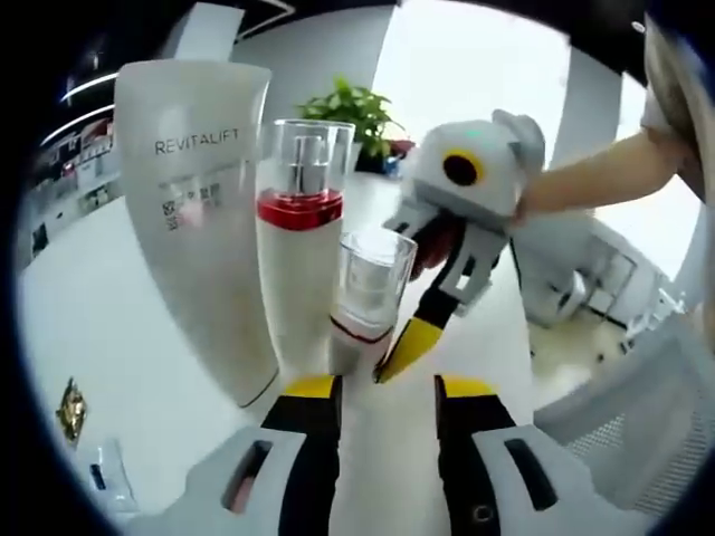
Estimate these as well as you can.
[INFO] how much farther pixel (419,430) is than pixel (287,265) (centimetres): 3.8
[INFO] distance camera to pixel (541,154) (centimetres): 11.7
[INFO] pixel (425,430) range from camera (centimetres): 13.9
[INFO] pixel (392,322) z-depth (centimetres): 10.4
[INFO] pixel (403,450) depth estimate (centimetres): 12.4
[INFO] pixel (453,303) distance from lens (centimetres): 14.1
